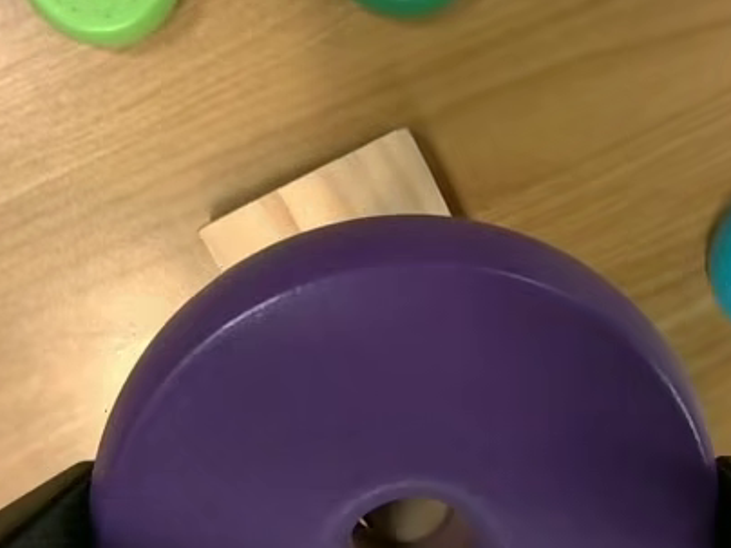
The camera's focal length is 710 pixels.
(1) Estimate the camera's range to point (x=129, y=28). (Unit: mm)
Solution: ~241 mm.
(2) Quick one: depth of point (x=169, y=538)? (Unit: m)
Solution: ~0.078 m.
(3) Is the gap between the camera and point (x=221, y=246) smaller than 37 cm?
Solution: Yes.
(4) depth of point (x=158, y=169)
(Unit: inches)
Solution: ~10.5 in.
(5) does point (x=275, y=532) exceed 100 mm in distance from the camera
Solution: No.
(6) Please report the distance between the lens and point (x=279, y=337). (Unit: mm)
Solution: ~74 mm.
